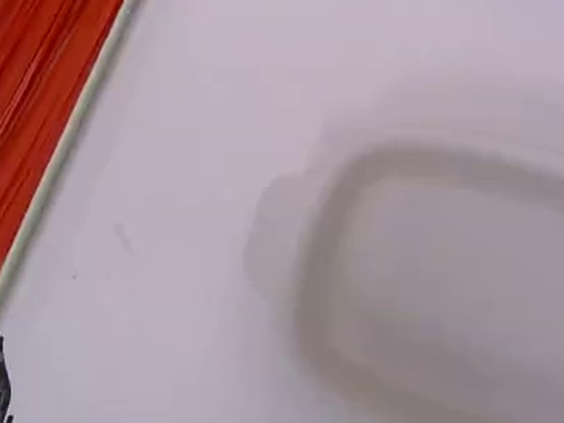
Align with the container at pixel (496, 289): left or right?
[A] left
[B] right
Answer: [B] right
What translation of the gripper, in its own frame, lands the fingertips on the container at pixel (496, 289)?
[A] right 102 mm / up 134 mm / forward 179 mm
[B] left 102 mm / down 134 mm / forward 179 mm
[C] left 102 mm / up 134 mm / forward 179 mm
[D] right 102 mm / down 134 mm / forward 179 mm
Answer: [D] right 102 mm / down 134 mm / forward 179 mm
